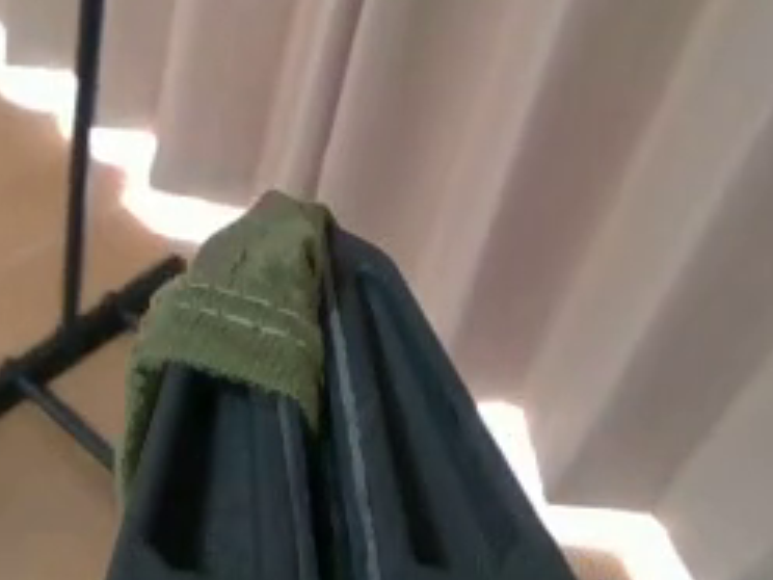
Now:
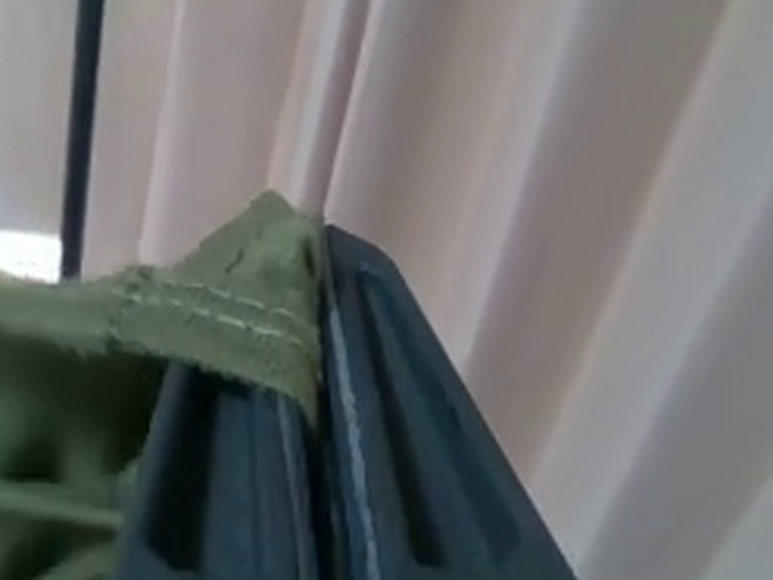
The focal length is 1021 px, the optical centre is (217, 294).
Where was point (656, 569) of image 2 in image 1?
[675, 410]
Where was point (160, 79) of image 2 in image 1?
out of view
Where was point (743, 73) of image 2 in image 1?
out of view
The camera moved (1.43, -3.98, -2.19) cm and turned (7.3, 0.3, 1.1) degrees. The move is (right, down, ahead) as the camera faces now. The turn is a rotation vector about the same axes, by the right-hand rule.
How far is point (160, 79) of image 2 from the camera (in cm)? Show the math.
Match in image 1: out of view, so can't triangulate
Depth: about 111.8 cm
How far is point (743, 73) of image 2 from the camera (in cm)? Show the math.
Match in image 1: out of view, so can't triangulate
Depth: about 73.1 cm
